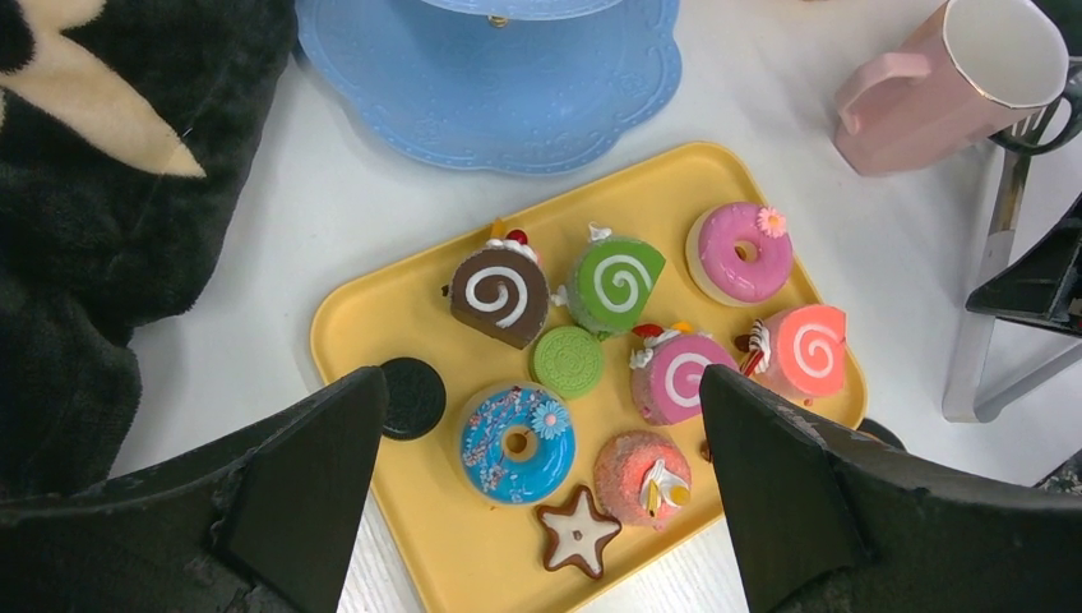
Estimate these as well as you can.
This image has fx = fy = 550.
**Question:** Given the pink cup, is the tray at x=482, y=96 left or right of it in the image?
**Answer:** left

**Question:** To drag the blue donut across to the tray at x=482, y=96, does it go up or down in the image?
**Answer:** up

**Question:** width of the blue donut more than 3 inches? (Y/N)
**Answer:** N

**Question:** Pretend the robot grabs the pink cup and brings it to the blue donut. Does the gripper carry it left or right in the frame?
**Answer:** left

**Question:** The blue donut is the goal: which vertical direction on screen gets the pink cup there?
**Answer:** down

